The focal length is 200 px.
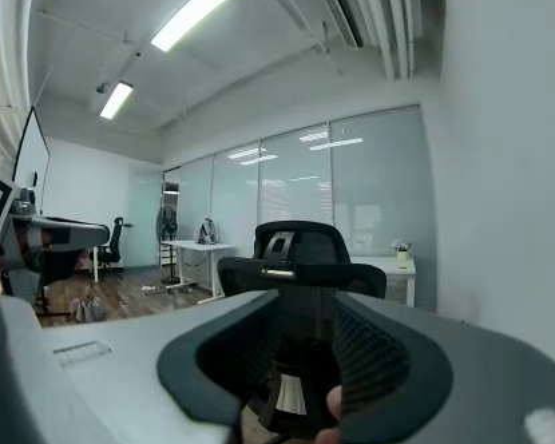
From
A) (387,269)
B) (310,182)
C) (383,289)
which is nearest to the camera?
(383,289)

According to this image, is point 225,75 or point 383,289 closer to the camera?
point 383,289

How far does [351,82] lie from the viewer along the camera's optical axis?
7.784 feet

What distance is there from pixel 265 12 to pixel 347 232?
3.075 m

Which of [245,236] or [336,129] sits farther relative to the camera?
[245,236]

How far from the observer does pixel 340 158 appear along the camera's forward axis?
2536 millimetres

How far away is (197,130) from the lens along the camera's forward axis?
170.17 inches

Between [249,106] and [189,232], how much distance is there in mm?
2920

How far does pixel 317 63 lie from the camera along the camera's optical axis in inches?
104.39

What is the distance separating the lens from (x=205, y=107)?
4202 millimetres

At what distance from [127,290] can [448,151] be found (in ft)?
18.084

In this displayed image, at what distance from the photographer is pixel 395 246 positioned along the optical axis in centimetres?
202.2

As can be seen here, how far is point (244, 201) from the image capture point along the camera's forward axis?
3498 millimetres

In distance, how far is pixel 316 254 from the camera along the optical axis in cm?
70.6

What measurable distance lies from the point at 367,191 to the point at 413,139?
0.891 metres

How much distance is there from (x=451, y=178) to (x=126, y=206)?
20.953ft

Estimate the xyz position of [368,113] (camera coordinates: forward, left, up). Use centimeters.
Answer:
(227.6, -118.9, 144.8)

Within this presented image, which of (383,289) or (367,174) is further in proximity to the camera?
(367,174)

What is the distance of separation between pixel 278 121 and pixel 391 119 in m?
1.756

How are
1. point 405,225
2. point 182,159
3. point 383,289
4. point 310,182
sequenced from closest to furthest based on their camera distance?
point 383,289
point 405,225
point 310,182
point 182,159

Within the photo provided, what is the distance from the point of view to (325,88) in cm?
259.2

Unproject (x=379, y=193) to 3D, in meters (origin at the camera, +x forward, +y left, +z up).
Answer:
(2.273, -1.246, 0.339)

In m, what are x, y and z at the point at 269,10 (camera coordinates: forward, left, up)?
(1.766, 0.207, 2.626)
